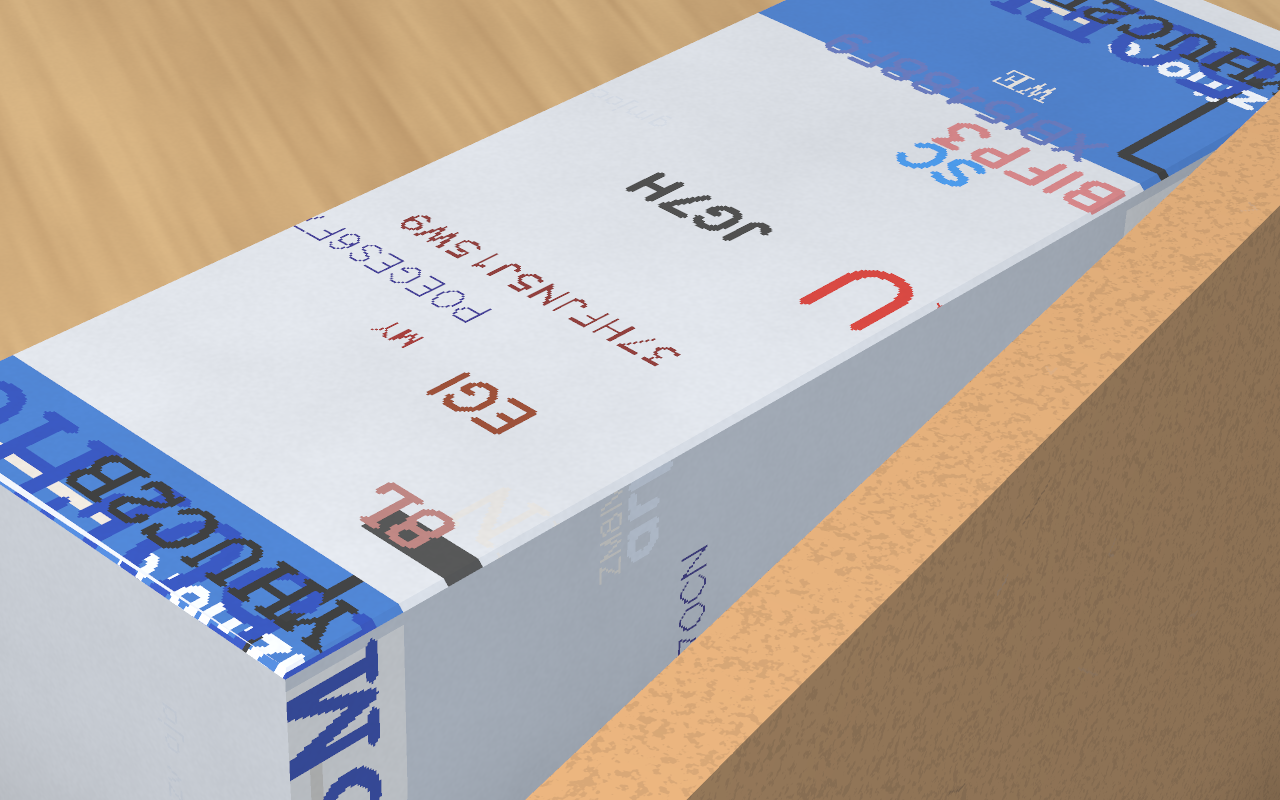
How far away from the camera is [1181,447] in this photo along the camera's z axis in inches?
13.38

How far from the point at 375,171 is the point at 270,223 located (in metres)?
0.026

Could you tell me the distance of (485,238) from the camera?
1.428 feet

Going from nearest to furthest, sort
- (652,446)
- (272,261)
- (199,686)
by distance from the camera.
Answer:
(199,686)
(652,446)
(272,261)

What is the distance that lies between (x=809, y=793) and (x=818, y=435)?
0.138 metres

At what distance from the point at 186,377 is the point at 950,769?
0.439 feet

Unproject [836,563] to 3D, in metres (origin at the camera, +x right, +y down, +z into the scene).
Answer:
(0.017, 0.014, 0.287)

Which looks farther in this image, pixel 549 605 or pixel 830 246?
pixel 830 246

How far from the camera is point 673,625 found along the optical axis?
0.409m

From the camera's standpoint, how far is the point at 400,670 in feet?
1.218

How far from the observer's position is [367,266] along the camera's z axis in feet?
1.406

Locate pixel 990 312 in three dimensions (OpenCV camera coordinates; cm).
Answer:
(4.7, -1.2, 43.5)

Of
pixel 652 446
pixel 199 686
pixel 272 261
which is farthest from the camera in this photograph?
pixel 272 261

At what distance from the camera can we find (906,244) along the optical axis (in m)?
0.436

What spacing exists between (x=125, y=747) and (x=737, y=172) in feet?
0.401

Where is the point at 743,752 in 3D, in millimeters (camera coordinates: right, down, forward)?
(9, 29, 266)

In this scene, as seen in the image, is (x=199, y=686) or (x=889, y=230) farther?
(x=889, y=230)

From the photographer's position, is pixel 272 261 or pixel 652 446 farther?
pixel 272 261

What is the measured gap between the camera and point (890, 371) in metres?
0.422

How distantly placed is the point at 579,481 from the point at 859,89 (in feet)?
0.356

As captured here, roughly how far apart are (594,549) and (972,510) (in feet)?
0.336

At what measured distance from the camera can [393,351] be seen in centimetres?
41.1

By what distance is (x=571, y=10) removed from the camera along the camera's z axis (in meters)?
0.641
